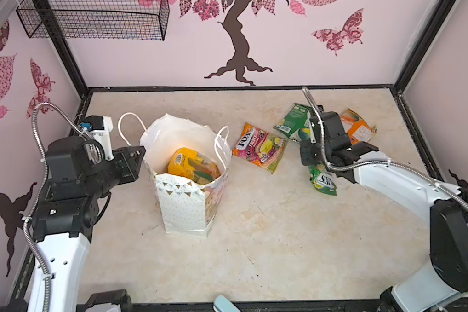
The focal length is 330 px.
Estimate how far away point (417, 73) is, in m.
1.193
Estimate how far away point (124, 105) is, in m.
1.190
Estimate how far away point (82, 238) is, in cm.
49.5
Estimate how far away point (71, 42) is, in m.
1.115
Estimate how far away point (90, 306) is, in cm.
64.2
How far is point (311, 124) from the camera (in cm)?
74.4
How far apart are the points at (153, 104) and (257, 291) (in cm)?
69.2
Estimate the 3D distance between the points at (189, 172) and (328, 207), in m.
0.409
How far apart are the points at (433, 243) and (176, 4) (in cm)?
88.5
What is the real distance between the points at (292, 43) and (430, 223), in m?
0.795
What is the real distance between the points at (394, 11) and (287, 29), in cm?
34.6
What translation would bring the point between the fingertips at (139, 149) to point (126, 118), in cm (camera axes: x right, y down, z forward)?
-1.4, -7.1, -5.2
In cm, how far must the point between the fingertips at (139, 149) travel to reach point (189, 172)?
16.8
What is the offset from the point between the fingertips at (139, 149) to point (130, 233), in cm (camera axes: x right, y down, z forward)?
-6.7, 24.0, 15.6
